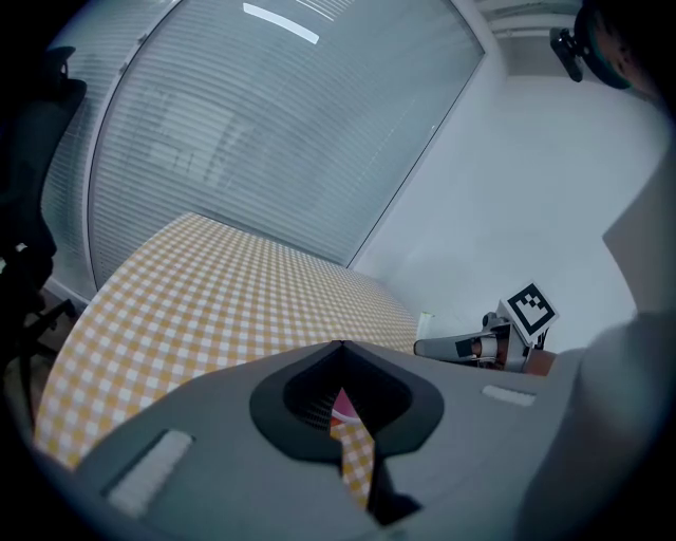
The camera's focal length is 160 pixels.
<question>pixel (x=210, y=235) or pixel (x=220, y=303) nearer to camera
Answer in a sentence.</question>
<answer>Pixel (x=220, y=303) is nearer.</answer>
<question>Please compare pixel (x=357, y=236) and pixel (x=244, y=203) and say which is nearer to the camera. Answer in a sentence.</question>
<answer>The nearer one is pixel (x=244, y=203).</answer>
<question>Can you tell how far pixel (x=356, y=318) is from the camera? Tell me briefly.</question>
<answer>35.4 centimeters.</answer>
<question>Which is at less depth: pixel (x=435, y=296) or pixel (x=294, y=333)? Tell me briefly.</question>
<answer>Pixel (x=294, y=333), I think.</answer>
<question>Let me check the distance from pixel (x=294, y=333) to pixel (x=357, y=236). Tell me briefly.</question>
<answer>About 48.5 centimeters apart.</answer>
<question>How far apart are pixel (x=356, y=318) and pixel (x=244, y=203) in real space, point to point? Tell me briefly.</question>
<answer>Best guess: 45.4 centimeters.</answer>
